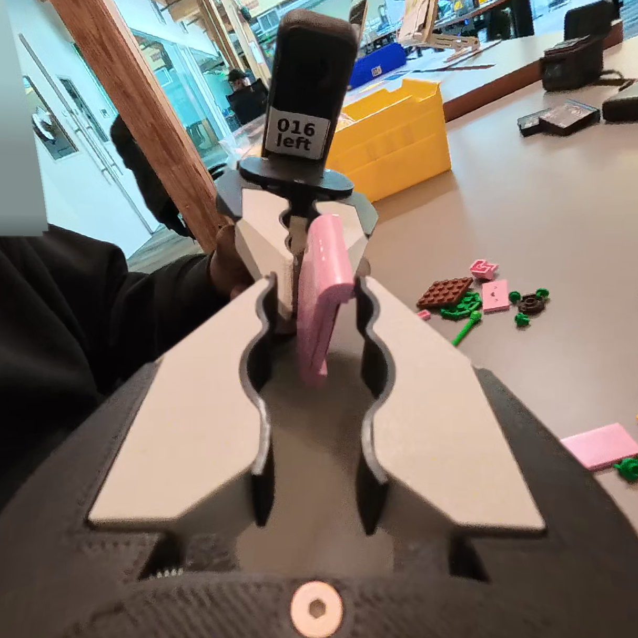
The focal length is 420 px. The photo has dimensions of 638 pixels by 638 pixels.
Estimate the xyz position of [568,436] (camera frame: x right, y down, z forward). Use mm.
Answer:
(110, 51, 186)

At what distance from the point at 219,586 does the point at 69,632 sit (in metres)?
0.02

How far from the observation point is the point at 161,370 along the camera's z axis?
0.301 feet

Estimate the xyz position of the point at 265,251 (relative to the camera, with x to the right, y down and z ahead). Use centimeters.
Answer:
(-2.3, -3.0, 18.4)

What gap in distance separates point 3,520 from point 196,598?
3.5cm

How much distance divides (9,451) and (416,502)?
28.1 cm

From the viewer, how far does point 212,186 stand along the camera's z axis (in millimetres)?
1983

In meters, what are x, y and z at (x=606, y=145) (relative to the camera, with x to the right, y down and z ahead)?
(0.280, -0.170, 0.411)

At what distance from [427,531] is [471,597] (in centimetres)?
1.6

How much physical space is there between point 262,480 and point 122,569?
23mm

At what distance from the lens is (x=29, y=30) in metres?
4.46

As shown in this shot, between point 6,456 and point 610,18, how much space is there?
810 millimetres

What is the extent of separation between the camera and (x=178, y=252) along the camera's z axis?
3987 mm

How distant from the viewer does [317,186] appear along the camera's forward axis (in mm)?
249

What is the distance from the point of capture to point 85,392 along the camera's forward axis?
32.0cm

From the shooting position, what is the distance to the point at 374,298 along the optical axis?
0.12m

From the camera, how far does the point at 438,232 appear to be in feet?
1.34

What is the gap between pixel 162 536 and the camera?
0.06m
